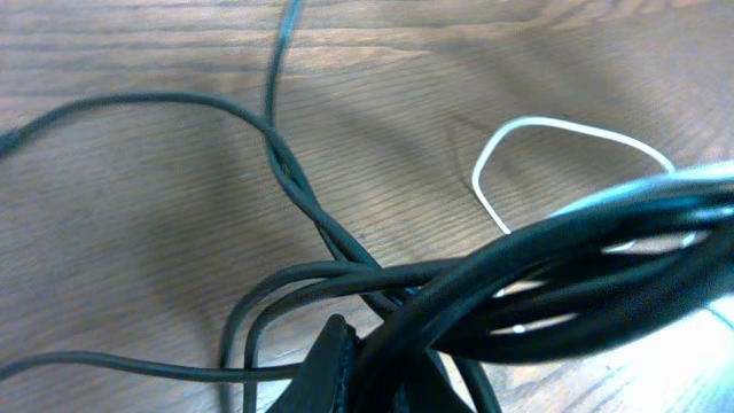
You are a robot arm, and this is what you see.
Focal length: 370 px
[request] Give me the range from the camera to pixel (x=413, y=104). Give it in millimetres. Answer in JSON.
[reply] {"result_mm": 263}
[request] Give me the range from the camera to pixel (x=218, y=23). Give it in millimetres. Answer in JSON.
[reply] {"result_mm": 229}
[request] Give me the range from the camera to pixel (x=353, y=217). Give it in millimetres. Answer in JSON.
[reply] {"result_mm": 223}
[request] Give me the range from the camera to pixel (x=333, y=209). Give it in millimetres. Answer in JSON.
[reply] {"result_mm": 220}
